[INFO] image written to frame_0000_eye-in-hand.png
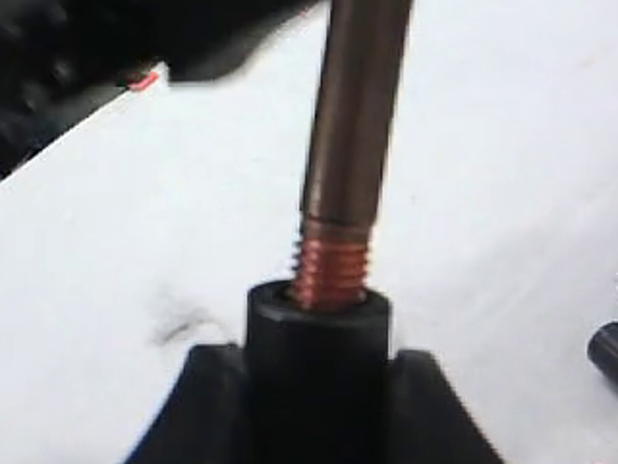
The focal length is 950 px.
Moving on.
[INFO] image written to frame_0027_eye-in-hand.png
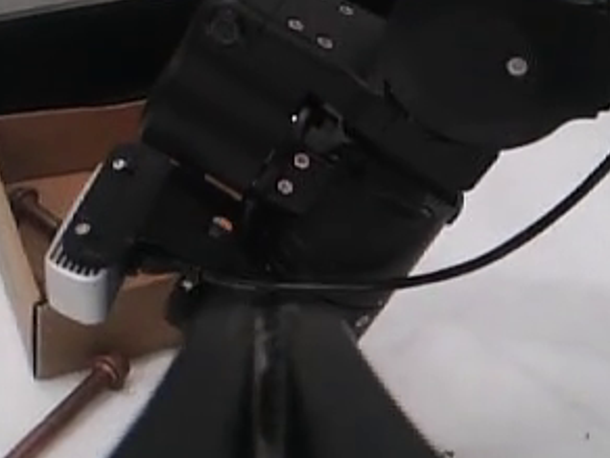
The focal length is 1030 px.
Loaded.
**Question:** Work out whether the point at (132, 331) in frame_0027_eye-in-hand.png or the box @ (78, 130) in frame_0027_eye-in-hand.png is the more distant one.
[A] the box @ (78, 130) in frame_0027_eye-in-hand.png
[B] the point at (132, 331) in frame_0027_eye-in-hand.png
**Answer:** [A] the box @ (78, 130) in frame_0027_eye-in-hand.png

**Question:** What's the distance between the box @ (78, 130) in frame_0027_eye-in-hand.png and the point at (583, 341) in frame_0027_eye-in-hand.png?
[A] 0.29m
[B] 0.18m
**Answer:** [A] 0.29m

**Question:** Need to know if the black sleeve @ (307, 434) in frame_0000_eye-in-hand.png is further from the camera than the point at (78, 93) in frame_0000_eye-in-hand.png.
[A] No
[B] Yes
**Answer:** [A] No

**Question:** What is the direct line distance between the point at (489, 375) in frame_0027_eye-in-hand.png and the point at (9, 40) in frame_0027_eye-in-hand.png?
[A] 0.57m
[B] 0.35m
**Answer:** [B] 0.35m

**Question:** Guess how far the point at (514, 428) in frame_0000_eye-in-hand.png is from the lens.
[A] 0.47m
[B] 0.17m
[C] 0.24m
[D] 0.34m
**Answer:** [D] 0.34m

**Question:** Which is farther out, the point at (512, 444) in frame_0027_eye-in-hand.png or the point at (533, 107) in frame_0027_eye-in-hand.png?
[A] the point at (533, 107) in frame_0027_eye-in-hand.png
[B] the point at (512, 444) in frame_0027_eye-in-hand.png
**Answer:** [B] the point at (512, 444) in frame_0027_eye-in-hand.png

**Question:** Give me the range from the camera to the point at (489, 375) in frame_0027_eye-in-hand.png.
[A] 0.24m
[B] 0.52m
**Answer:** [B] 0.52m

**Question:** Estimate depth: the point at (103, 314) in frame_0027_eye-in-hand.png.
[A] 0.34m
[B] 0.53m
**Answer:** [A] 0.34m

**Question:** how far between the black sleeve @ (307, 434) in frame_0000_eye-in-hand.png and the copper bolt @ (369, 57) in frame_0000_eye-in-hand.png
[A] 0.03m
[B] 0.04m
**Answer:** [B] 0.04m

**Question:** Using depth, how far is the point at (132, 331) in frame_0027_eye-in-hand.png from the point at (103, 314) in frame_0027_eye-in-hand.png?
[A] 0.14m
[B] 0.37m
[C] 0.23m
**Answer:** [A] 0.14m

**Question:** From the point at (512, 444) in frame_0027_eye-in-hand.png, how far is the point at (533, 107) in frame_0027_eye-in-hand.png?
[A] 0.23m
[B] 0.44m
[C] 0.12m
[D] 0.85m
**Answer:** [A] 0.23m

